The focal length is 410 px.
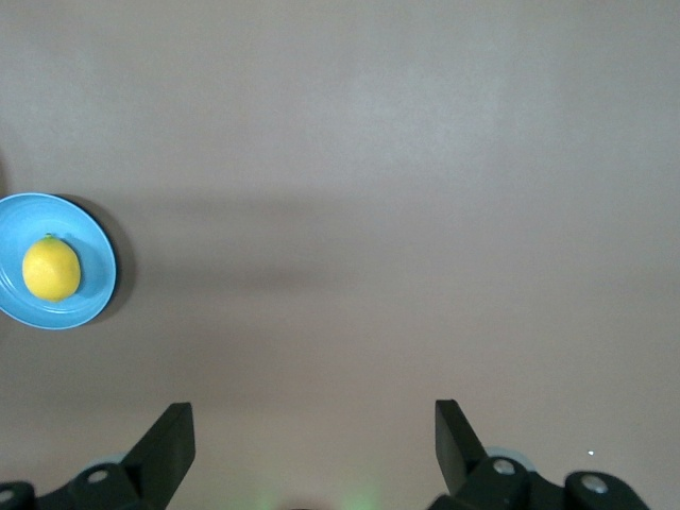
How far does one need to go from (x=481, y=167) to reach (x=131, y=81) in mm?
486

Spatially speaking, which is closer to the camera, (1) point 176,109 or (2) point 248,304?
(1) point 176,109

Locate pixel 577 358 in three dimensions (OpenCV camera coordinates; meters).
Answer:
(0.369, 0.160, 0.641)

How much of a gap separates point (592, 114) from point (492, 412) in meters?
0.470

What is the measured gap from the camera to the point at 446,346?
2.085ft

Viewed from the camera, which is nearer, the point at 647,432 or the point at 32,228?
the point at 32,228

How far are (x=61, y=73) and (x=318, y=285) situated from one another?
0.445m

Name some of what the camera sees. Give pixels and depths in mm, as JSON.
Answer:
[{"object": "blue plate", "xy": [97, 265], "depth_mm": 592}]

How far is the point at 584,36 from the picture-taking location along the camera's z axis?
1.727ft

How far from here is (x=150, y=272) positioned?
0.606 m

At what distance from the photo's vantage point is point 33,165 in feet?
1.858

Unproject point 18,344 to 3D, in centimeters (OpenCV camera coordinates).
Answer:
(-50.6, 13.8, 63.6)

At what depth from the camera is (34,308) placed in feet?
1.998

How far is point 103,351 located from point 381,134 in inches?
21.10

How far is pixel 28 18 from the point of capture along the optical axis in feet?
1.710

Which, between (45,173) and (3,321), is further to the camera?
(3,321)

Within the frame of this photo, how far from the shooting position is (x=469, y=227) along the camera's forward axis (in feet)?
1.932

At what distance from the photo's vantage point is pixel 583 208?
22.91 inches
